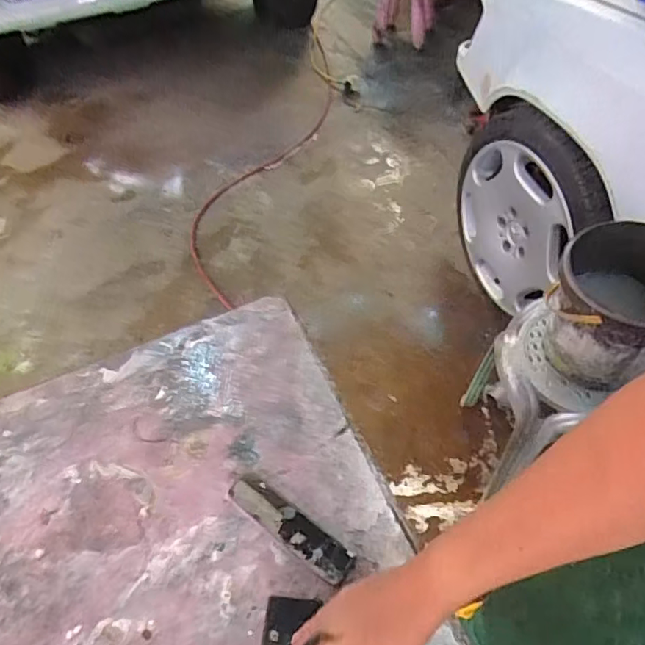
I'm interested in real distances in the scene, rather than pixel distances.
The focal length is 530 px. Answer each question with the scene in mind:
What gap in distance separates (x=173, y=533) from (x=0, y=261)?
1595 mm

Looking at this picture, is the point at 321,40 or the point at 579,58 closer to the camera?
the point at 579,58

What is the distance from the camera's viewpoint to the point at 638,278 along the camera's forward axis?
0.986 m

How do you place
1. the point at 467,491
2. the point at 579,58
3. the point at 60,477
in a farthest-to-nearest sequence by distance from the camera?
1. the point at 467,491
2. the point at 579,58
3. the point at 60,477

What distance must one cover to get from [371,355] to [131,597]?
1072 millimetres

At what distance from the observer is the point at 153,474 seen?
651mm

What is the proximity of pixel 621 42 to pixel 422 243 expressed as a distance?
808 mm

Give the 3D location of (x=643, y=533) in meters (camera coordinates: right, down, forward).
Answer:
(0.218, 0.143, 0.362)

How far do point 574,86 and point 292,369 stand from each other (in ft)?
2.968

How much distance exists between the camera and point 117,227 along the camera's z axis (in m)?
1.912

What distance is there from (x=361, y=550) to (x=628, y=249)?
0.734 metres

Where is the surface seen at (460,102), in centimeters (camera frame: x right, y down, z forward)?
(54.0, -86.3, 208.9)

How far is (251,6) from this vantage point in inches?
88.06

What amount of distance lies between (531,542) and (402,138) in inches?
76.92

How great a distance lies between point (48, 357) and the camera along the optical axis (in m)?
1.578

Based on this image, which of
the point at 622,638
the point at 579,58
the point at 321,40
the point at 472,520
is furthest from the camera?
the point at 321,40

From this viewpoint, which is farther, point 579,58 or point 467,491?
point 467,491

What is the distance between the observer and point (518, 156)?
1.288 meters

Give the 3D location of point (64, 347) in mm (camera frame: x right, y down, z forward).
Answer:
(-785, 77, 1619)

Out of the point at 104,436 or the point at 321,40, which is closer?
the point at 104,436

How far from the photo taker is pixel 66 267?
1.845 m

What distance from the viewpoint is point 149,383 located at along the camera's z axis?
73.1 centimetres

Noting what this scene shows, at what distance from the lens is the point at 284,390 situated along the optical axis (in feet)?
2.310
